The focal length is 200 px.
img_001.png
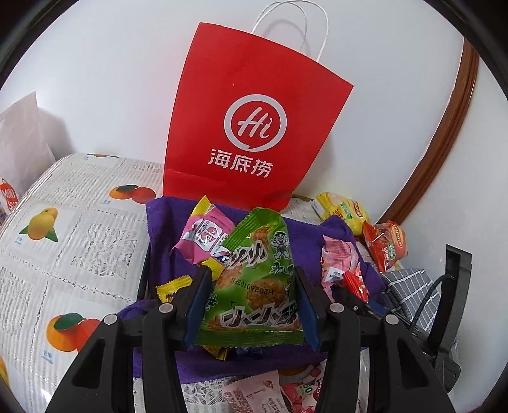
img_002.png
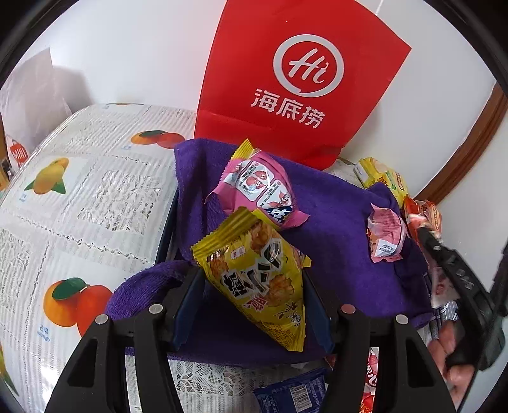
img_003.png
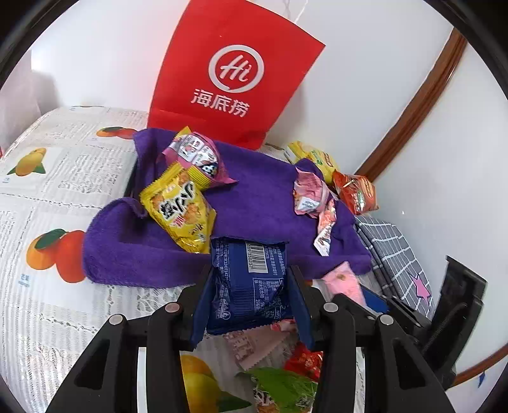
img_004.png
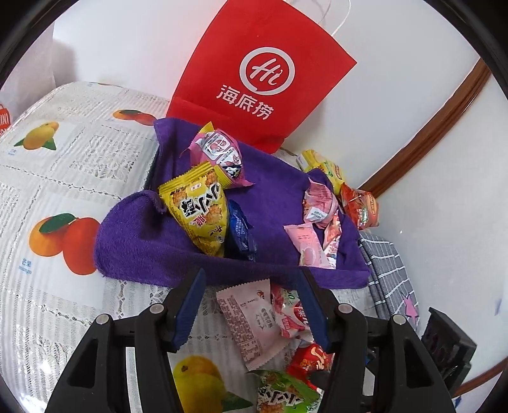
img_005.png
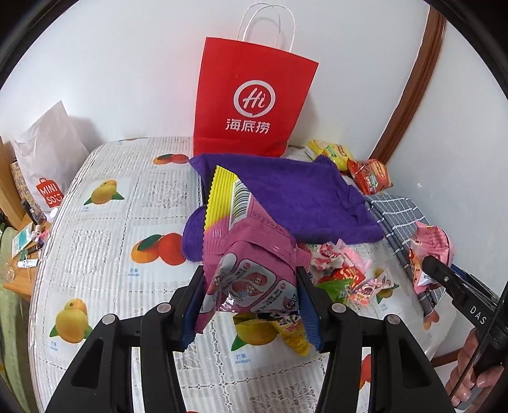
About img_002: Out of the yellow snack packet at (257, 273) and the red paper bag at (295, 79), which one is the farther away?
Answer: It's the red paper bag.
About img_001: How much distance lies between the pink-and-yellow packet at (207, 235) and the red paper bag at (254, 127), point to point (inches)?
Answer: 6.1 in or so.
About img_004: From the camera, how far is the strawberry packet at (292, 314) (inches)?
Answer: It's 6.5 in away.
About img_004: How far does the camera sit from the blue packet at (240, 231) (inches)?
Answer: Somewhere near 7.0 in.
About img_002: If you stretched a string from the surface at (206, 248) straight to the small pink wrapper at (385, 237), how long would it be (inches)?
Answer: Roughly 9.0 in.
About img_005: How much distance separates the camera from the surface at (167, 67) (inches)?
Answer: Somewhere near 12.4 in.
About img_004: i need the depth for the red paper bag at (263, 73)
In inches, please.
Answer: I'd say 9.1 in.
